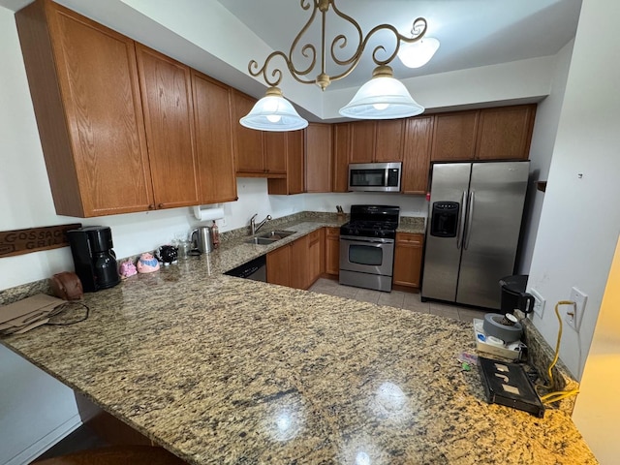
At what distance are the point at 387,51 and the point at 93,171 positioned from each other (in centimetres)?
252

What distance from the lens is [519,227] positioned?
2643mm

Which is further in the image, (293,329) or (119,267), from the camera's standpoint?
(119,267)

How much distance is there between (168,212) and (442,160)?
3.10 meters

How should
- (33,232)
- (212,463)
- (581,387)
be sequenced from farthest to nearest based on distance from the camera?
(33,232) → (581,387) → (212,463)

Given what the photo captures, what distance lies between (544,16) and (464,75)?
87 cm

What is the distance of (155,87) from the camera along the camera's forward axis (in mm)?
1591

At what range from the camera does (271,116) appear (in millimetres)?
1316

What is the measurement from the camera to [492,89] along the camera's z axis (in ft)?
8.48

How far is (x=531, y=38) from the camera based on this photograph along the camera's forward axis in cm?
208

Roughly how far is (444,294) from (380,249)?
3.09ft

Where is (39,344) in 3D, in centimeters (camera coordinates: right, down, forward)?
(-111, 46, 102)

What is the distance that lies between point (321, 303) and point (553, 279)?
0.94 meters

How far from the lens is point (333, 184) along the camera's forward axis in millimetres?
3732

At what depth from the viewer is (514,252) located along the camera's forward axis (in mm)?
2701

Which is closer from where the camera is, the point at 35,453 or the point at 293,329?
the point at 293,329

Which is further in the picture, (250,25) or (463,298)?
(463,298)

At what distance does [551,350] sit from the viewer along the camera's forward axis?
815 mm

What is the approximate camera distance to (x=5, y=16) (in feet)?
4.06

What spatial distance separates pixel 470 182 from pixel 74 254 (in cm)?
344

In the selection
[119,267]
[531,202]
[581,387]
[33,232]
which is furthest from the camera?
[531,202]

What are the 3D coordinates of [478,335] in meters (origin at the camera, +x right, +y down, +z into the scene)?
(0.67, 0.41, 0.99)

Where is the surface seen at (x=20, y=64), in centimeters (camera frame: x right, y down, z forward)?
(-151, -88, 130)
